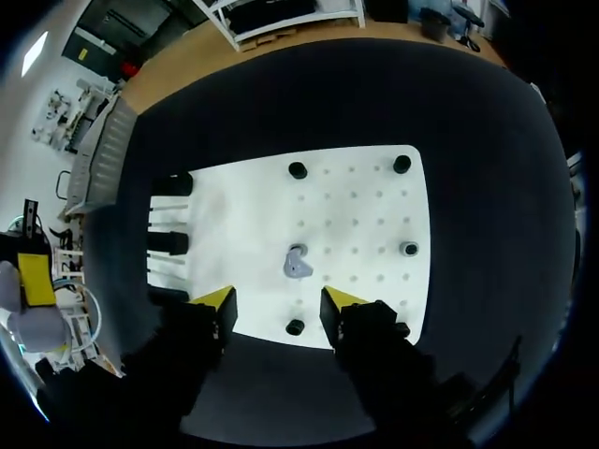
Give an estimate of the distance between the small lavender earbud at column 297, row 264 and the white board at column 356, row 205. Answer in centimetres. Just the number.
6.3

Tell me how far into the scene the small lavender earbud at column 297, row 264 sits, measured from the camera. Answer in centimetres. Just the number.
11.4

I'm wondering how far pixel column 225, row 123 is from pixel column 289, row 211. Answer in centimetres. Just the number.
13.3

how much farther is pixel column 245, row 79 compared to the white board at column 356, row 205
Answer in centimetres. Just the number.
6.2

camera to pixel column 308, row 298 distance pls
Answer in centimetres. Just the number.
14.1

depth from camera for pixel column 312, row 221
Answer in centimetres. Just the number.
14.8

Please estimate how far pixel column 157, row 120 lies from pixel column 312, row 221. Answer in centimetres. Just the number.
32.1

